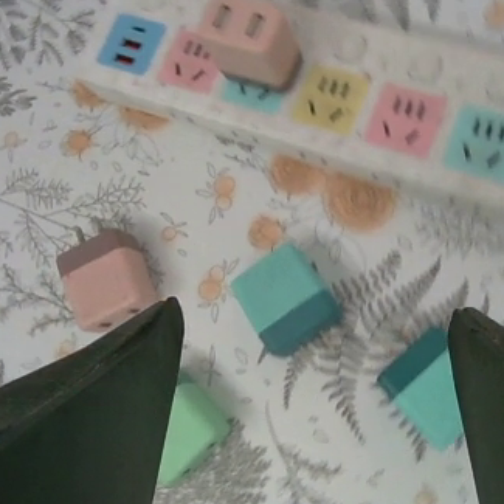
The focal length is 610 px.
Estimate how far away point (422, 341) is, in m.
0.288
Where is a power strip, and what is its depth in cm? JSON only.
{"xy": [453, 121], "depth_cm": 30.5}
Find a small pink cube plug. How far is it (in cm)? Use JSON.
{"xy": [106, 276], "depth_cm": 32.6}
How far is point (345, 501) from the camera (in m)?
0.302
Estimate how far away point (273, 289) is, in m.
0.307
